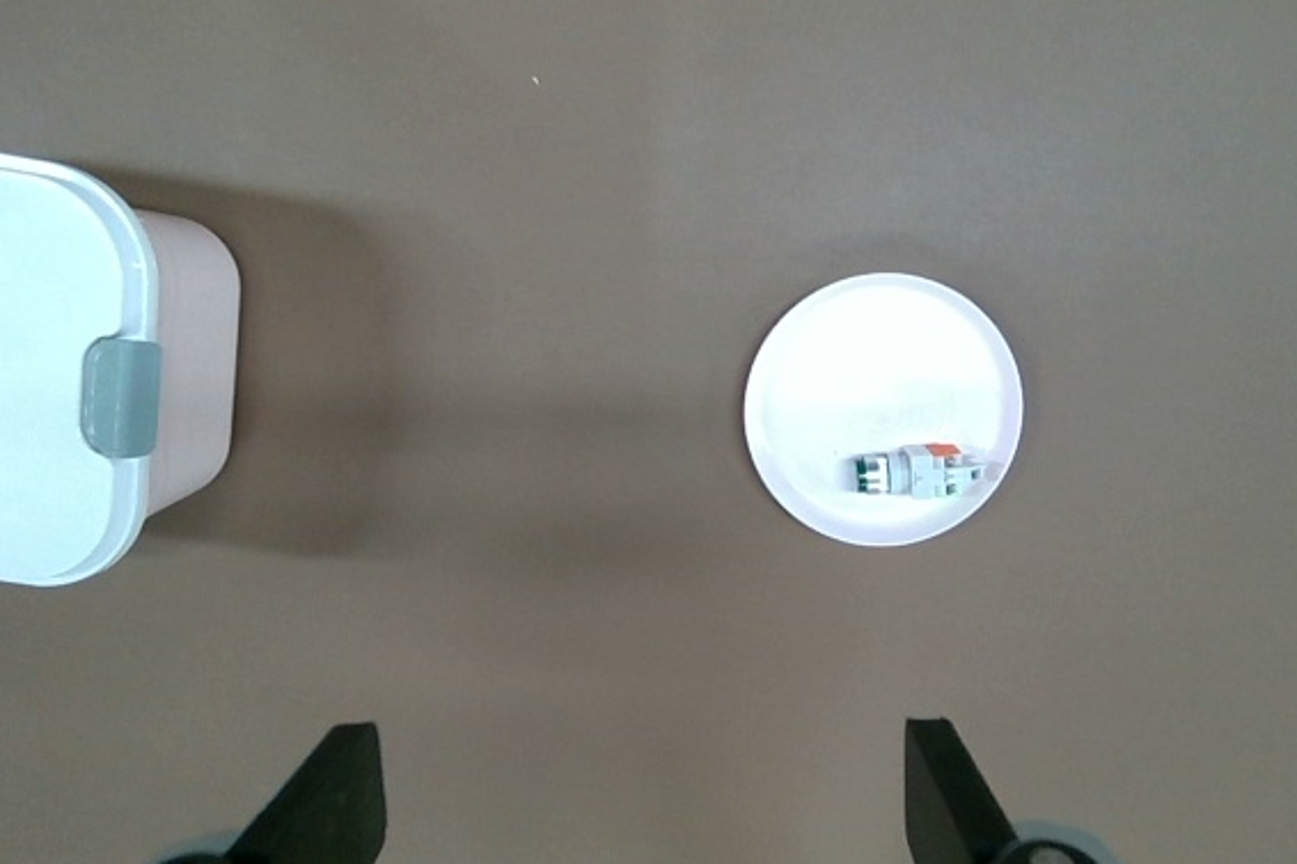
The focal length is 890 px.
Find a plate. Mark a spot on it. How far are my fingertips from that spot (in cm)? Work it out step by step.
Where the fingertips would meet: at (643, 734), depth ≈ 16.4 cm
Plate: at (883, 363), depth ≈ 60.2 cm
Ahead = object depth - fingertip depth = 60.2 - 16.4 = 43.8 cm
Right of the fingertips ≈ 13.4 cm
Down from the fingertips ≈ -9.3 cm
Straight-line distance = √(ahead² + right² + down²) = √(43.8² + 13.4² + (-9.3)²) = 46.7 cm
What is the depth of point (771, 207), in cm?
59.4
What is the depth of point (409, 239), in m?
0.611
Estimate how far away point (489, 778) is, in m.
0.668
